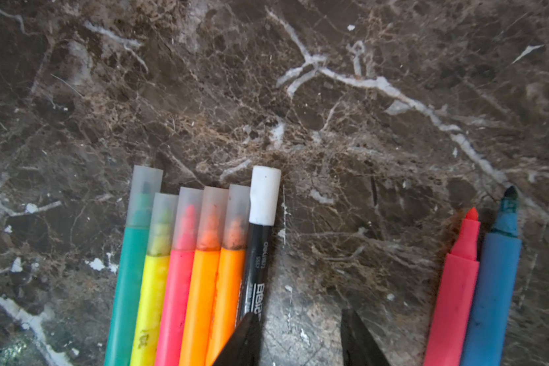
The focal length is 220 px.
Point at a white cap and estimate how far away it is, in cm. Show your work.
Pixel: (265, 196)
Endpoints: (249, 194), (277, 197)
Apparent size = sqrt((277 - 249)**2 + (197 - 194)**2) = 28 px
Physical size ~ 1.6 cm
Depth = focal length * physical size / apparent size = 220 * 1.6 / 28 = 12.6 cm
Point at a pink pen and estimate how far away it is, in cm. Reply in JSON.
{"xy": [453, 308], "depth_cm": 11.6}
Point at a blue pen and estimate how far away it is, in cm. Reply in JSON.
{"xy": [491, 302], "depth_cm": 11.6}
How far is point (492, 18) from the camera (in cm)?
13.0
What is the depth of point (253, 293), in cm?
12.6
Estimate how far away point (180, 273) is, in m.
0.132
